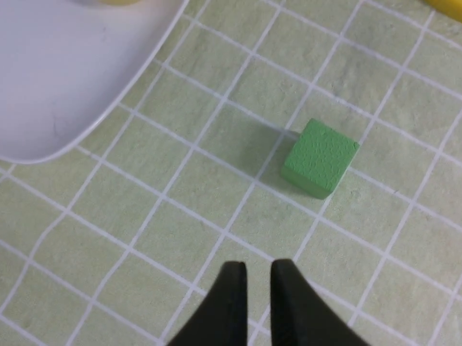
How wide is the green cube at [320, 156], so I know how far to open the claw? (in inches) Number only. 1.2
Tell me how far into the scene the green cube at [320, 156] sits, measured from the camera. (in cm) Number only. 24.5
